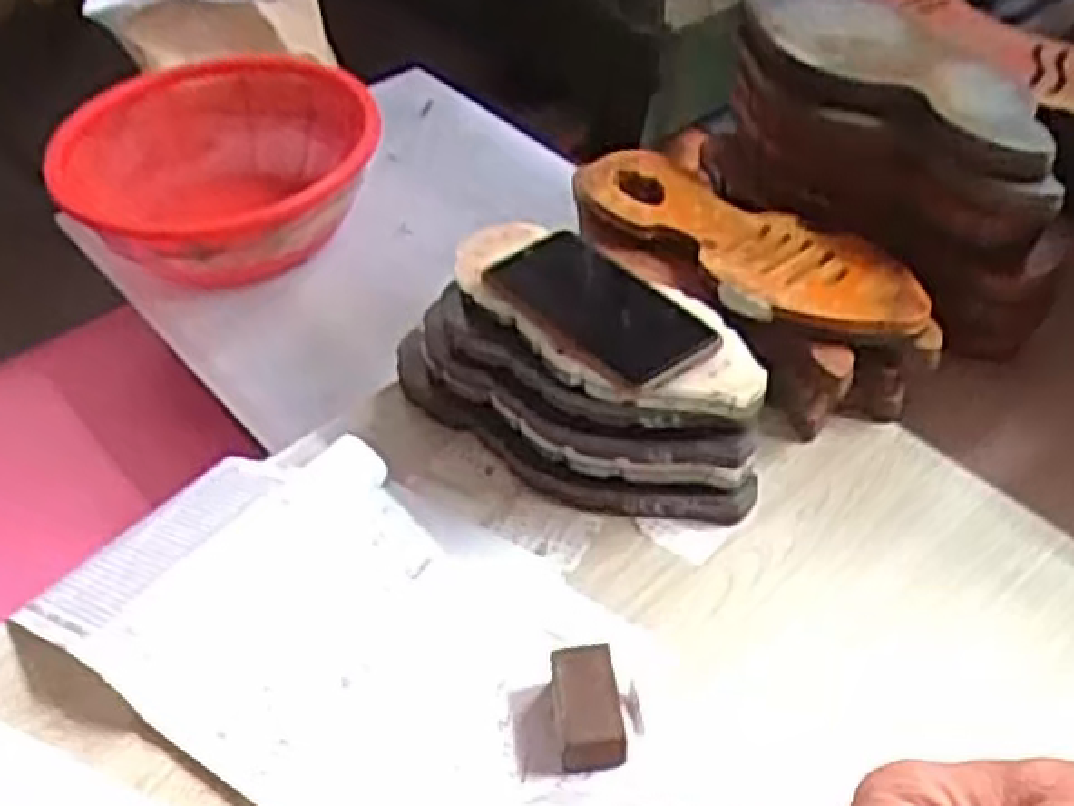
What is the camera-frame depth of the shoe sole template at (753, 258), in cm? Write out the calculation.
Opposite edges: (575, 178), (930, 330)
Physical size across the line of sight ≈ 27.9 cm
Apparent size = √((930 - 575)² + (330 - 178)²) = 386 px
Focal length ≈ 1200 px
Distance from the camera = focal length · physical size / apparent size = 1200 · 27.9 / 386 = 86.7 cm
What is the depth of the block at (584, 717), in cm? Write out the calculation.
Opposite edges: (580, 646), (595, 772)
Physical size across the line of sight ≈ 7.4 cm
Apparent size = √((595 - 580)² + (772 - 646)²) = 127 px
Distance from the camera = focal length · physical size / apparent size = 1200 · 7.4 / 127 = 69.9 cm
